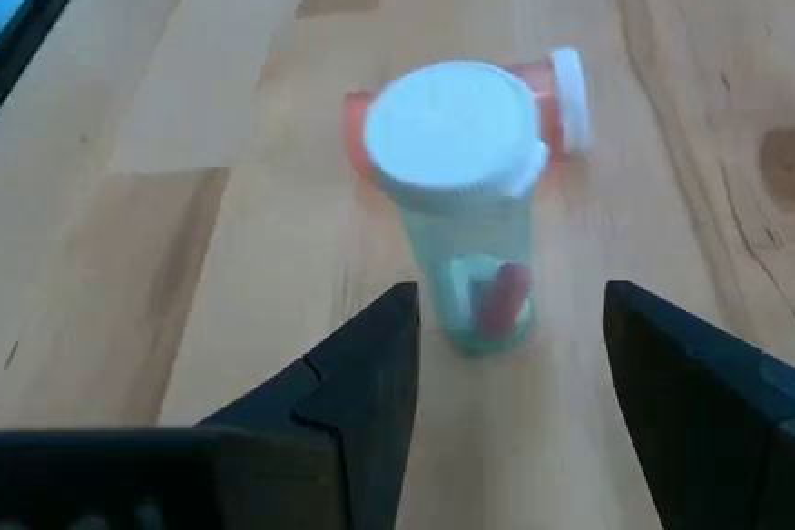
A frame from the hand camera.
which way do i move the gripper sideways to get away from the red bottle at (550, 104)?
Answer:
left
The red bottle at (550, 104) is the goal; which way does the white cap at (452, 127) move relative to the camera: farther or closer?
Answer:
farther
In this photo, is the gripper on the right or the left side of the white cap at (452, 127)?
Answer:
right
